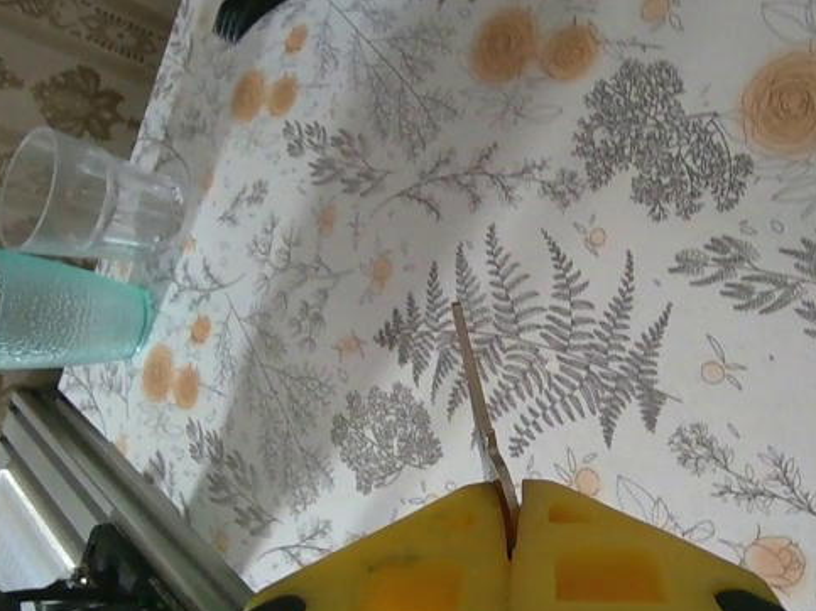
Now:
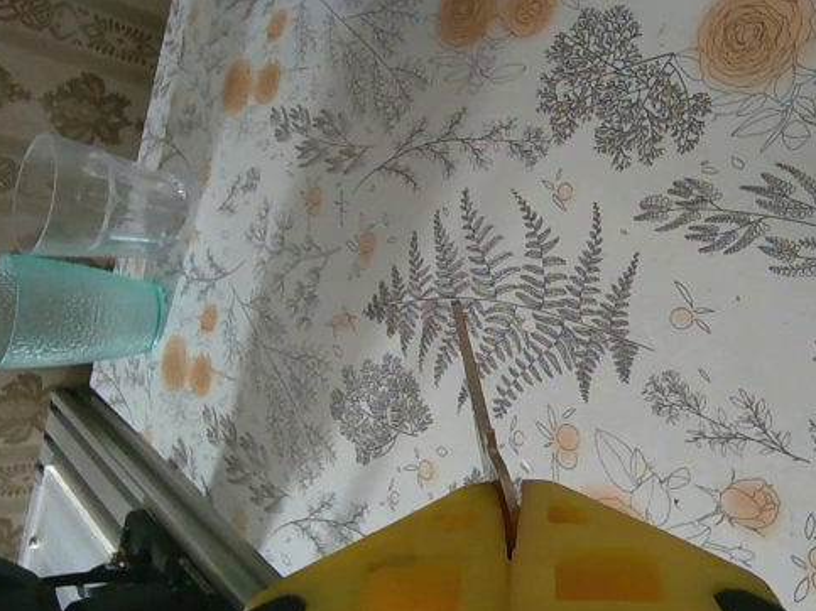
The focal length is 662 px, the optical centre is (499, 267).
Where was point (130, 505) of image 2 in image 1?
[97, 519]
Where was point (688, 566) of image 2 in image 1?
on the gripper
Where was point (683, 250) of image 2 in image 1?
[717, 306]
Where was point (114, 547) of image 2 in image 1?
[74, 562]
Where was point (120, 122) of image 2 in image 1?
[112, 118]
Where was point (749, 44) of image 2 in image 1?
[794, 113]
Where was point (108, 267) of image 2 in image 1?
[88, 267]
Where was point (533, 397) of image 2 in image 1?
[552, 439]
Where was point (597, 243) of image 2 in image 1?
[628, 291]
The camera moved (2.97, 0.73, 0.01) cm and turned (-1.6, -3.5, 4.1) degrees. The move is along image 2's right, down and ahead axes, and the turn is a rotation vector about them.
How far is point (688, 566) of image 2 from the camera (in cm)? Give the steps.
In image 1: it moves with the camera, so can't triangulate
Depth ~ 6.8 cm
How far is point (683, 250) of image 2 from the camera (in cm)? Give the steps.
In image 1: (717, 306)
Lens distortion: small
With the camera's turn undone = (717, 306) rotated by (1.6, 3.5, -4.1) degrees = (764, 271)
Disparity in x = 764 - 683 = 81 px
Pixels from centre = 764 - 499 = 265 px
Depth = (focal length * move right - pixels from centre * move ahead) / disparity = (662 * 2.97 - 265 * 0.01) / 81 = (1966.14 - 2.65) / 81 = 1963.49 / 81 = 24.2 cm
